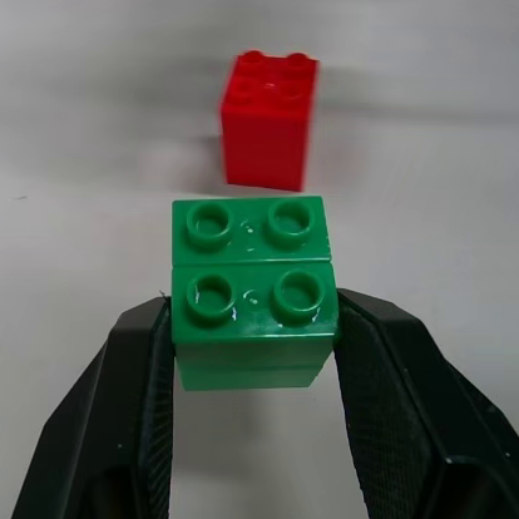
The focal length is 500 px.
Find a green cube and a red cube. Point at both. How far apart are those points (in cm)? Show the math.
Green cube: at (252, 290), depth ≈ 9.5 cm
Red cube: at (270, 119), depth ≈ 16.5 cm
Gap in the image plane ≈ 5.8 cm
Depth gap = 16.5 - 9.5 = 7.0 cm
Straight-line distance = √(gap in the image plane² + depth gap²) = √(5.8² + 7.0²) = 9.1 cm
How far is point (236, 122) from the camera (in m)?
0.168
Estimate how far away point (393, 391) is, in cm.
6.8
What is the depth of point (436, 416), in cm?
6.2
